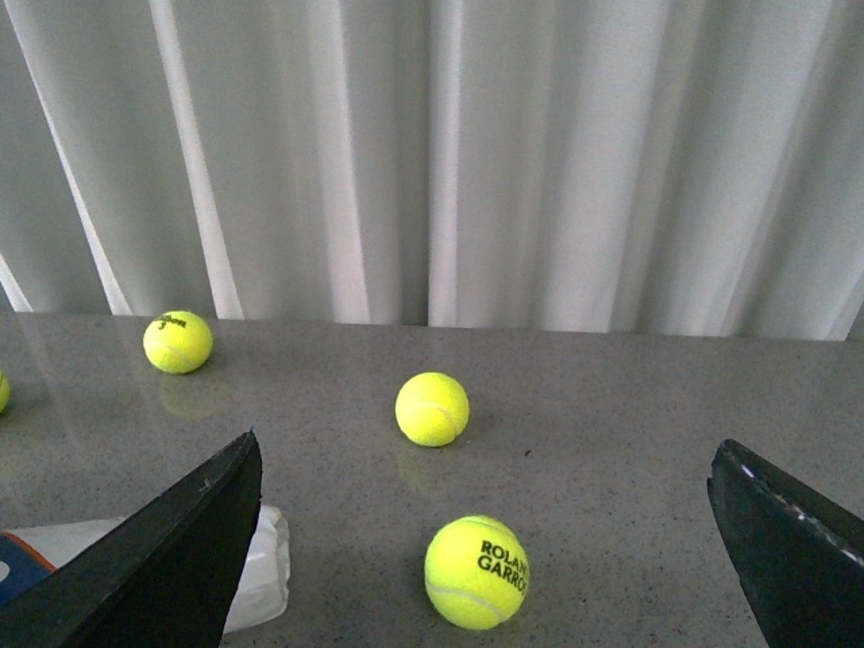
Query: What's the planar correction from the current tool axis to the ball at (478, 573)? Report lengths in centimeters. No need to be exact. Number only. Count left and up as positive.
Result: (-2, -22)
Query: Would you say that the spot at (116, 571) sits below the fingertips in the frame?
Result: yes
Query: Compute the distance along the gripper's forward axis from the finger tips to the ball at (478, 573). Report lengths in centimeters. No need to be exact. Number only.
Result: 13
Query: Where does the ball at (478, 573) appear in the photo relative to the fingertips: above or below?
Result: below
